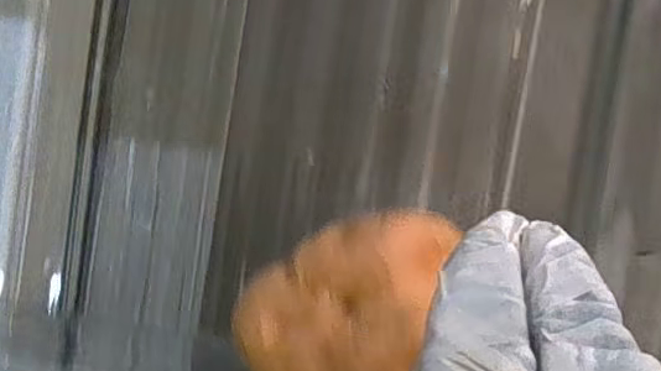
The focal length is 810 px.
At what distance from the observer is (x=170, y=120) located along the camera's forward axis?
44.8 cm

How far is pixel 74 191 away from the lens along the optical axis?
17.46 inches

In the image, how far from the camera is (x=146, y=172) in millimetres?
446

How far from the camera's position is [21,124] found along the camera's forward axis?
42.3 cm

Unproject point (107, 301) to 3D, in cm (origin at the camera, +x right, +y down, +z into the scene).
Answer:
(-11.6, 6.1, 44.4)

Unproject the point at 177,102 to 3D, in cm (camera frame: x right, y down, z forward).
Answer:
(-7.8, -4.3, 44.9)

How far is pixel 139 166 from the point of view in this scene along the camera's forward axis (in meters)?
0.445

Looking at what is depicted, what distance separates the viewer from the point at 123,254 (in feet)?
1.458

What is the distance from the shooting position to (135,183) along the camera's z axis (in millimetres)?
445

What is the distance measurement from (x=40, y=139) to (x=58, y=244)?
0.174 ft

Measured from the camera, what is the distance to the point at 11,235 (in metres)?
0.422

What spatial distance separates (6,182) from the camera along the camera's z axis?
41.8 cm

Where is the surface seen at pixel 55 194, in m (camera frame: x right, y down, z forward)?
(-0.137, 0.006, 0.436)
